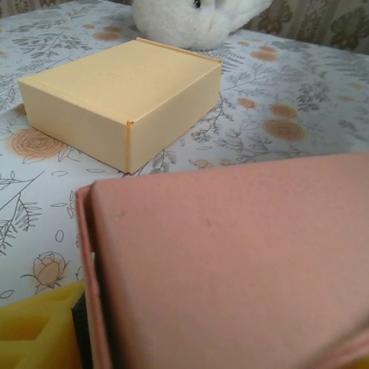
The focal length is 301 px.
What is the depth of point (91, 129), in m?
0.206
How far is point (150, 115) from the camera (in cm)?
20.4
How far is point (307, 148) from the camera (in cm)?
26.5
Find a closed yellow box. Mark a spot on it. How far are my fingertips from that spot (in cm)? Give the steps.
Where the fingertips would meet: at (163, 294), depth: about 9.4 cm
Closed yellow box: at (121, 96), depth: about 21.5 cm
Ahead = object depth - fingertip depth = 21.5 - 9.4 = 12.1 cm
Right of the fingertips: about -2.8 cm
Down from the fingertips: about -9.8 cm
Total distance = sqrt(ahead^2 + right^2 + down^2) = sqrt(12.1^2 + (-2.8)^2 + (-9.8)^2) = 15.8 cm
